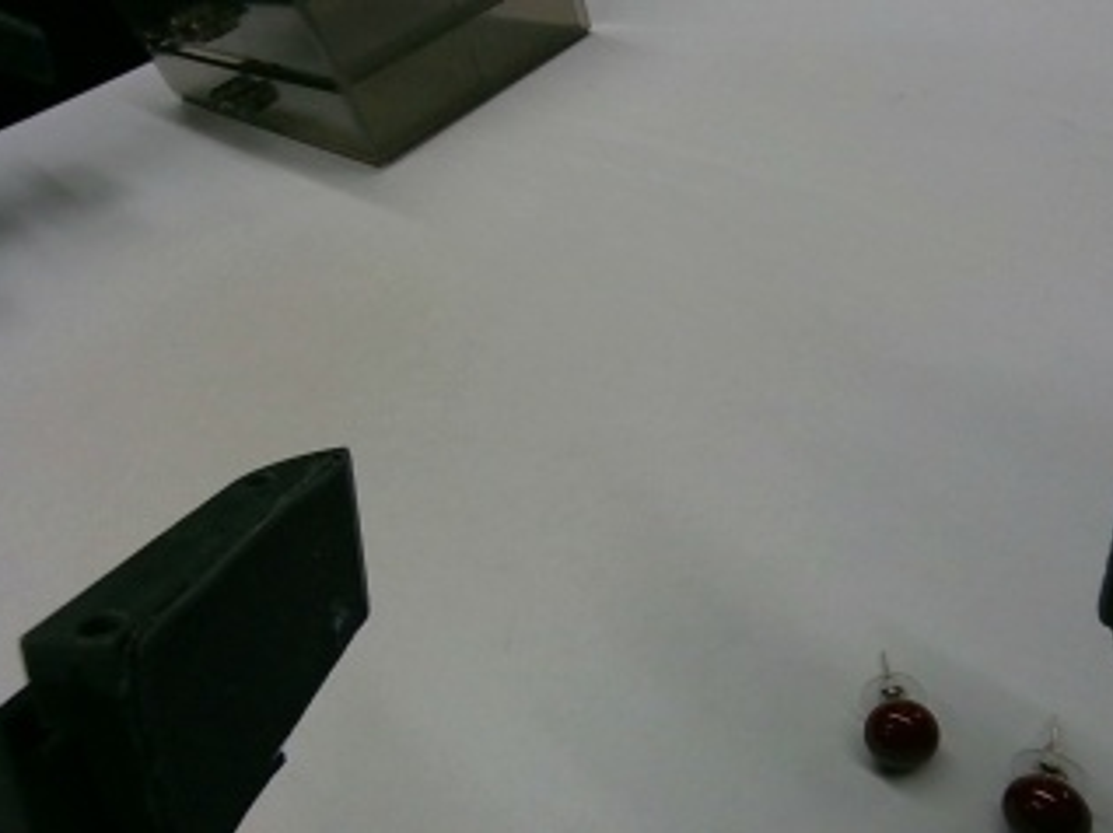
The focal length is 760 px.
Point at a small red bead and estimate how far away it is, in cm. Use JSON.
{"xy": [901, 729], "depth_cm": 11.9}
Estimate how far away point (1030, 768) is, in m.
0.117
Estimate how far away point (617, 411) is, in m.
0.192
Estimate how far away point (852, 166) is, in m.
0.246
